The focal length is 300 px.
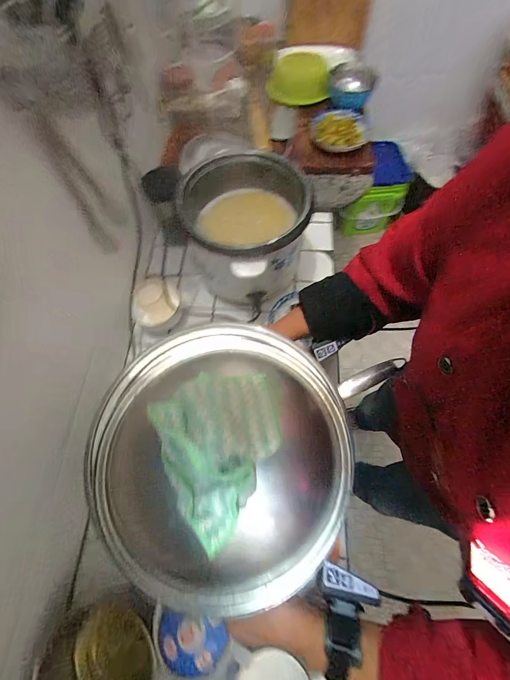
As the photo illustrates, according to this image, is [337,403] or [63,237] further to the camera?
[63,237]

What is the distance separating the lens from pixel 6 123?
15.37 inches

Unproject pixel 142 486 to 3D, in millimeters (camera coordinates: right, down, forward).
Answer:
(-148, 192, 396)

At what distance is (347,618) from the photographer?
12.91 inches

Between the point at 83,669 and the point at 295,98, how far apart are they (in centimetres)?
143.2

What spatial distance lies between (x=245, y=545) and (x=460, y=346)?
438 millimetres

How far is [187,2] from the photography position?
745 mm

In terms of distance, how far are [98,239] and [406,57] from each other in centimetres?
151.3

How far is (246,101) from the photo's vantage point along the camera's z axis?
948mm

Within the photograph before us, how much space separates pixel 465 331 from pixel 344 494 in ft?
1.104

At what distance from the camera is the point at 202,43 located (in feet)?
2.972

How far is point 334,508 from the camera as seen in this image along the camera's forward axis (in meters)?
0.357

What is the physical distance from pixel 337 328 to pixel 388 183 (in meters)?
1.413

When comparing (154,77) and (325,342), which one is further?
(154,77)

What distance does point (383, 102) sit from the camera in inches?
53.78

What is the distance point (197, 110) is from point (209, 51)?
0.259 meters

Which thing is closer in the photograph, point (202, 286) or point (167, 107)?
point (202, 286)

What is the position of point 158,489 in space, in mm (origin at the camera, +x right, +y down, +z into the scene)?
(-129, 199, 399)

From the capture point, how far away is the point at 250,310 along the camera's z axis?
0.752m

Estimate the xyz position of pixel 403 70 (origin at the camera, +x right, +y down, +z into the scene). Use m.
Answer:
(0.645, -1.168, 1.301)

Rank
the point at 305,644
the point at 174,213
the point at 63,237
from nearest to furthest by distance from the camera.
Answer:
the point at 305,644 → the point at 63,237 → the point at 174,213

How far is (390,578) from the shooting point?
0.446 metres

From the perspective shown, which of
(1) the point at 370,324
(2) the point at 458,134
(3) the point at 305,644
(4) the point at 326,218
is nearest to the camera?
(3) the point at 305,644
